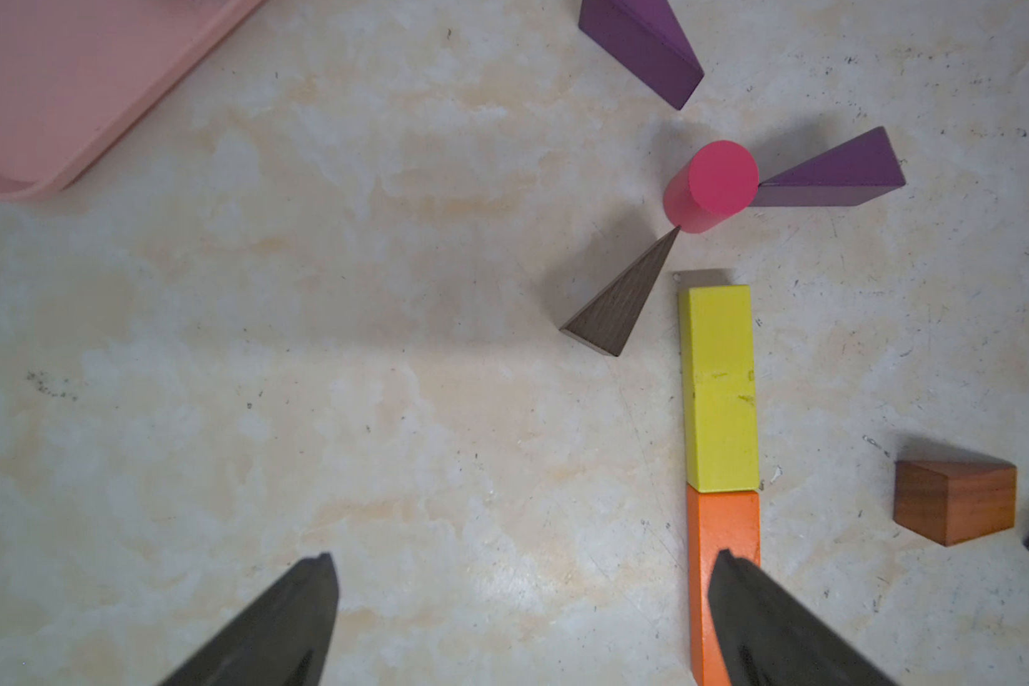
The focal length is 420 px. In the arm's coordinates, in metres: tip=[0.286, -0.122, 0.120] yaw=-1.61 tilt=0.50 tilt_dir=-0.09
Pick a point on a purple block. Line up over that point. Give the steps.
Purple block: pixel (628, 18)
Spot straight below the gripper: (505, 450)
Gap right in the image ≈ 0.054 m
Gap up in the image ≈ 0.179 m
Image right, in the arm's axes = (cos(yaw), sin(yaw)) = (cos(-1.61), sin(-1.61)) = (-0.039, -0.999)
Image up, in the arm's axes = (-sin(yaw), cos(yaw)) = (0.999, -0.039)
Move = gap right · image right + gap up · image up = 0.054 · (-0.039, -0.999) + 0.179 · (0.999, -0.039) = (0.177, -0.061) m
New position = tip + move = (0.286, -0.122) + (0.177, -0.061) = (0.463, -0.183) m
Distance to move = √(0.177² + (-0.061)²) = 0.187 m
Lined up before the move (within 0.02 m)? 0.187 ≥ 0.02, so no
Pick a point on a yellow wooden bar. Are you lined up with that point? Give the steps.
Yellow wooden bar: pixel (715, 309)
Spot straight below the gripper: (505, 450)
Gap right in the image ≈ 0.096 m
Gap up in the image ≈ 0.063 m
Image right, in the arm's axes = (cos(yaw), sin(yaw)) = (cos(-1.61), sin(-1.61)) = (-0.039, -0.999)
Image up, in the arm's axes = (-sin(yaw), cos(yaw)) = (0.999, -0.039)
Move = gap right · image right + gap up · image up = 0.096 · (-0.039, -0.999) + 0.063 · (0.999, -0.039) = (0.059, -0.098) m
New position = tip + move = (0.286, -0.122) + (0.059, -0.098) = (0.345, -0.220) m
Distance to move = √(0.059² + (-0.098)²) = 0.114 m
Lined up (within 0.02 m)? 0.114 ≥ 0.02, so no
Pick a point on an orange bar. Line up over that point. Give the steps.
Orange bar: pixel (723, 515)
Spot straight below the gripper: (505, 450)
Gap right in the image ≈ 0.099 m
Gap up in the image ≈ -0.025 m
Image right, in the arm's axes = (cos(yaw), sin(yaw)) = (cos(-1.61), sin(-1.61)) = (-0.039, -0.999)
Image up, in the arm's axes = (-sin(yaw), cos(yaw)) = (0.999, -0.039)
Move = gap right · image right + gap up · image up = 0.099 · (-0.039, -0.999) + (-0.025) · (0.999, -0.039) = (-0.029, -0.098) m
New position = tip + move = (0.286, -0.122) + (-0.029, -0.098) = (0.257, -0.220) m
Distance to move = √((-0.029)² + (-0.098)²) = 0.102 m
Lined up before the move (within 0.02 m)? 0.102 ≥ 0.02, so no
